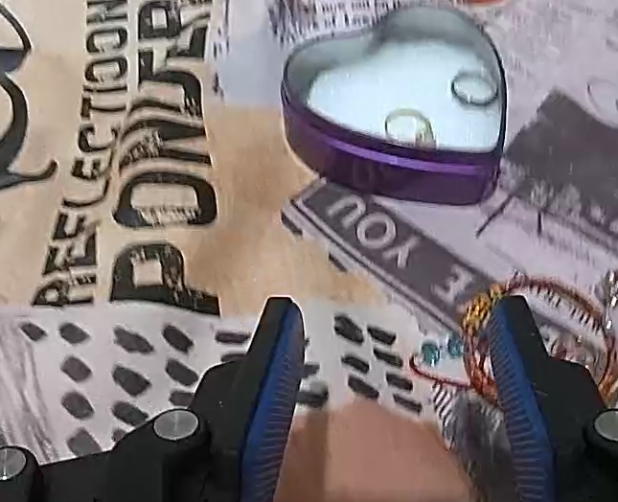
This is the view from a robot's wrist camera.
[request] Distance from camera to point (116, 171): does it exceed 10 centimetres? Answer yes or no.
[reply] Yes
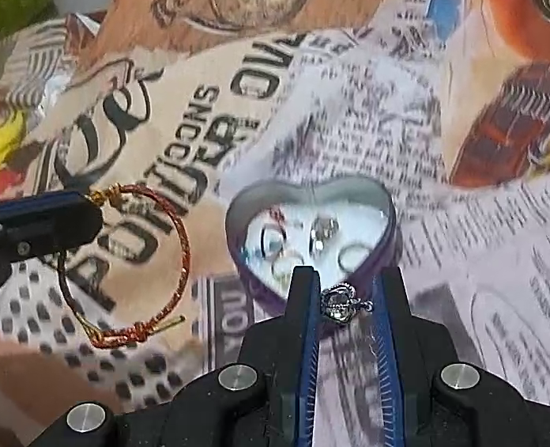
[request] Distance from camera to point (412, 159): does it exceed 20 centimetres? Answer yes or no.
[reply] Yes
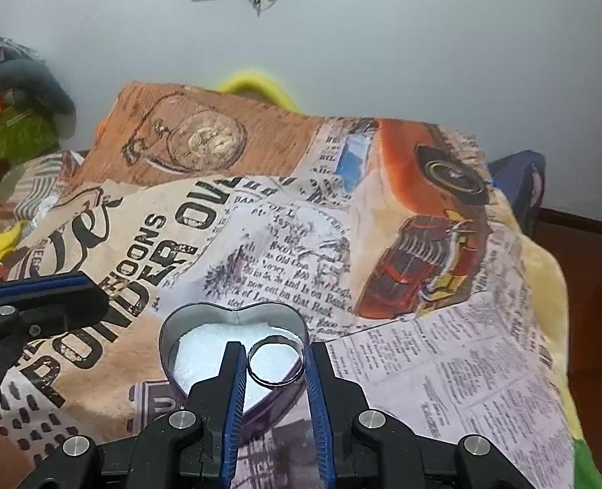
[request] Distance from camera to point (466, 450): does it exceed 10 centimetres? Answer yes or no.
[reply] No
